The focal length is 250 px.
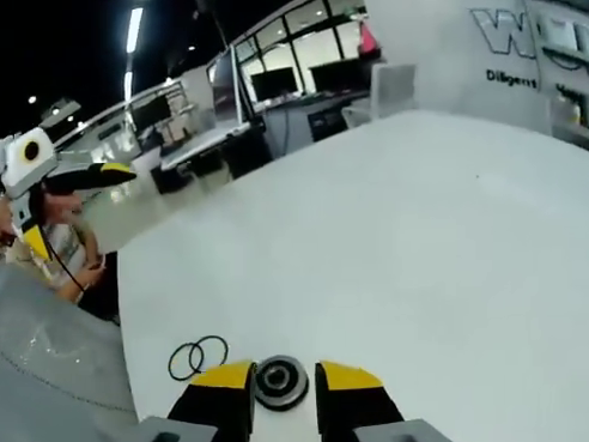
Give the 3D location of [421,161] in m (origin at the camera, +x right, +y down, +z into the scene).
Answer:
(0.266, -0.128, 0.472)

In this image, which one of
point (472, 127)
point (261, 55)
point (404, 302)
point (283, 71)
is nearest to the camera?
point (404, 302)

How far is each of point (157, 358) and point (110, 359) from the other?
0.262ft

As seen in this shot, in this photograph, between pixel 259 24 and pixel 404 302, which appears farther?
pixel 259 24

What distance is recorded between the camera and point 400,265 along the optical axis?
25.2 centimetres

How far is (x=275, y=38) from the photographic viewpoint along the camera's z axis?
11.007 ft

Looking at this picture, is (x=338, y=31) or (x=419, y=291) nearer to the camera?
(x=419, y=291)

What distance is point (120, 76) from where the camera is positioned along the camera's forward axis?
10.148ft

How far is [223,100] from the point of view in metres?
0.714

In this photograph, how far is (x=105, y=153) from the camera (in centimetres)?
374.6

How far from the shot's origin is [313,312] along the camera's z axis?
23.0 cm

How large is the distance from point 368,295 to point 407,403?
0.372 ft

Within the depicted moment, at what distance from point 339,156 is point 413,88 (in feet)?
4.689

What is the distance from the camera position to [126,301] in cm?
30.7

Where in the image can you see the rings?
[200,355]

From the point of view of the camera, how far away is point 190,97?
4.403m

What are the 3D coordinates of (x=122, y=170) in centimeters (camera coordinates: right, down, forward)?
(-20.1, -6.3, 24.5)

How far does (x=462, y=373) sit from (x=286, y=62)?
433.3cm
